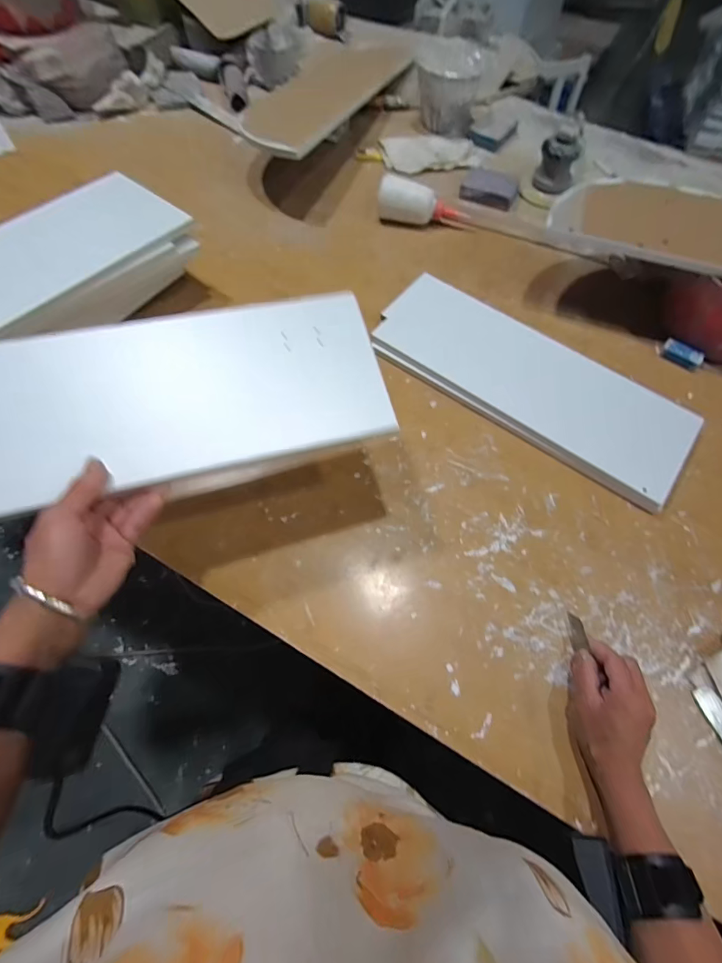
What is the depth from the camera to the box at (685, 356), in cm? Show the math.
Edges: (661, 345), (702, 365)
Physical size across the line of sight ≈ 6.7 cm
Size in pixels = √((702 - 661)² + (365 - 345)²) = 46 px
Focal length ≈ 420 px
Depth = focal length · physical size / size in pixels = 420 · 6.7 / 46 = 61.2 cm
